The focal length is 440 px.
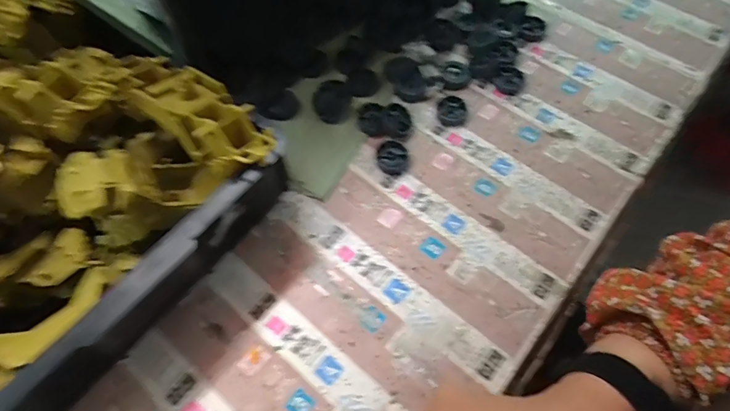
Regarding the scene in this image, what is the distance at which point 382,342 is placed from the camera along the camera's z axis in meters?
0.401

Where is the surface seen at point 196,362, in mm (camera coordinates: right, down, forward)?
(-149, 139, 391)

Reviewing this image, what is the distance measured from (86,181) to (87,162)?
0.058ft

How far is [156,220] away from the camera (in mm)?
383

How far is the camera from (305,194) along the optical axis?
0.474 metres

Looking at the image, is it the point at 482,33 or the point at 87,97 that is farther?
the point at 482,33

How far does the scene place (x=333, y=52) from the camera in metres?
0.557

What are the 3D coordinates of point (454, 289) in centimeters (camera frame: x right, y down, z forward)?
(8.7, 8.1, 42.8)

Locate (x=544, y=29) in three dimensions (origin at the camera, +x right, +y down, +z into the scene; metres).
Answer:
(0.230, -0.224, 0.565)

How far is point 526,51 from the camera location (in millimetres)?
556

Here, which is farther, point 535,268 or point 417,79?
point 417,79

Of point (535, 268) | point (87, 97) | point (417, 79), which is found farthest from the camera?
point (417, 79)

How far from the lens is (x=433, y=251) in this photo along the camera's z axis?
44.5 centimetres

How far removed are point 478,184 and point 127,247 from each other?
1.155 feet

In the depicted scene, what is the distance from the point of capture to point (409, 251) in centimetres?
44.7

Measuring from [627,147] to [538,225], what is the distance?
14.4 cm

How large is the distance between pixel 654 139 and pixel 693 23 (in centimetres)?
17.1

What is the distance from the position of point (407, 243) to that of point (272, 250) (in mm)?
137

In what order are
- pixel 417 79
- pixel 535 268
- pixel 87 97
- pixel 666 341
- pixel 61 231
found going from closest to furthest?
1. pixel 666 341
2. pixel 87 97
3. pixel 61 231
4. pixel 535 268
5. pixel 417 79

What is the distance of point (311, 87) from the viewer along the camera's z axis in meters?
0.536

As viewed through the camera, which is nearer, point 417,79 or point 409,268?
point 409,268

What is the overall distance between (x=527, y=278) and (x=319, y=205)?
0.222 m

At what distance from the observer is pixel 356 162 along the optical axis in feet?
1.626
